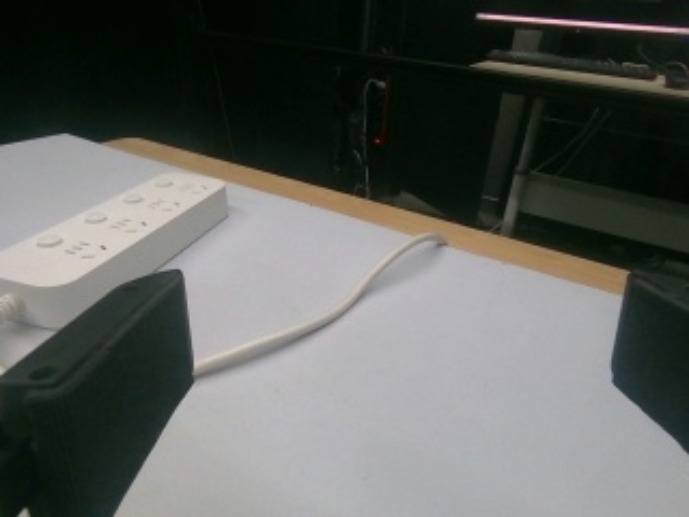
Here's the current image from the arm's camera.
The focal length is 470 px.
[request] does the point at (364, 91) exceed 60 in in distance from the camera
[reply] yes
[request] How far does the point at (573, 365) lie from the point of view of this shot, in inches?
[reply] 11.4 in
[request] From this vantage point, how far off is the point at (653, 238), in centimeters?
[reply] 161.2 cm
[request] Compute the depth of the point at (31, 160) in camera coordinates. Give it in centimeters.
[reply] 54.3 cm
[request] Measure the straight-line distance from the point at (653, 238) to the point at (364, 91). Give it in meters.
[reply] 1.296 m
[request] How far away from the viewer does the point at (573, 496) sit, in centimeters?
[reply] 20.7 cm
